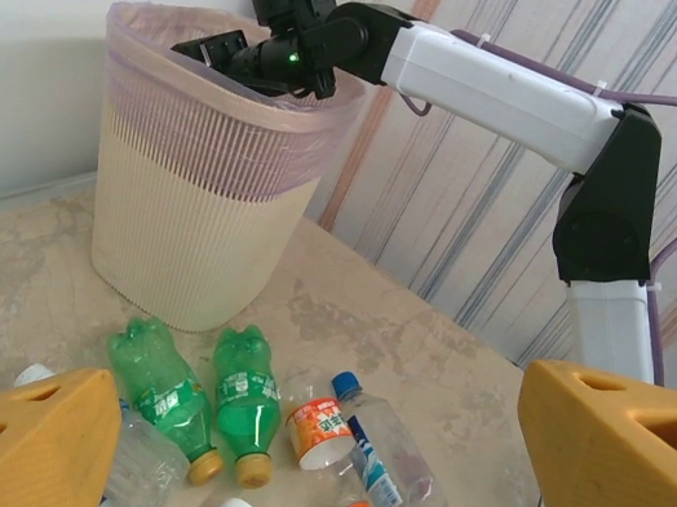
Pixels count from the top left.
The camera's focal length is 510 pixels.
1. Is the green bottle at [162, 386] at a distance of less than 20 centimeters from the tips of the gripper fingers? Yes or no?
no
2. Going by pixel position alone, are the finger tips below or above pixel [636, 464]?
above
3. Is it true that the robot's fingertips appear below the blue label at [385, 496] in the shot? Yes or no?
no
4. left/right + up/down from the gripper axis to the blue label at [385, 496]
right by 6.7 centimeters / down by 37.4 centimeters
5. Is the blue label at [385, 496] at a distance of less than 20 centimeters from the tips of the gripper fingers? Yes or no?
no
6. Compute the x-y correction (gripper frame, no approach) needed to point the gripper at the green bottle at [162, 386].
left by 13.6 centimeters / down by 27.6 centimeters
